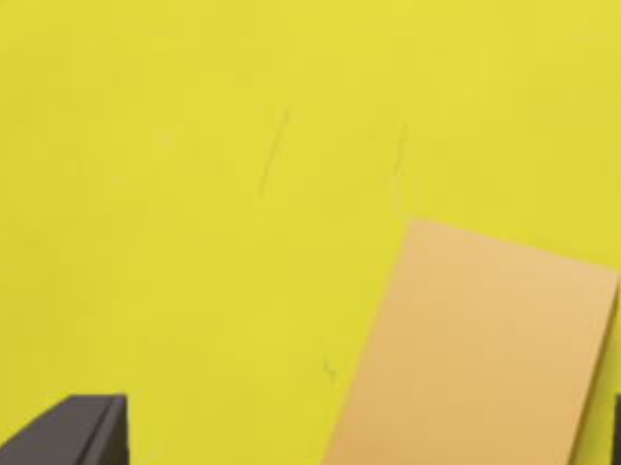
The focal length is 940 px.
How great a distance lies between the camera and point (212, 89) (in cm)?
22.5

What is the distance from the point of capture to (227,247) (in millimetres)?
208

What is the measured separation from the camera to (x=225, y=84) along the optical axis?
224 millimetres

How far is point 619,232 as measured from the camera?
18.5cm

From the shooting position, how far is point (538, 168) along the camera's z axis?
19.5cm

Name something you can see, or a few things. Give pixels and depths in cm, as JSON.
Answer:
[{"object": "block", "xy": [448, 461], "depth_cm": 15.8}]

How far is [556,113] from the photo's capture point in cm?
19.8

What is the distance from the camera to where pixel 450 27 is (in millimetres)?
213

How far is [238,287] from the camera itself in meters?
0.203
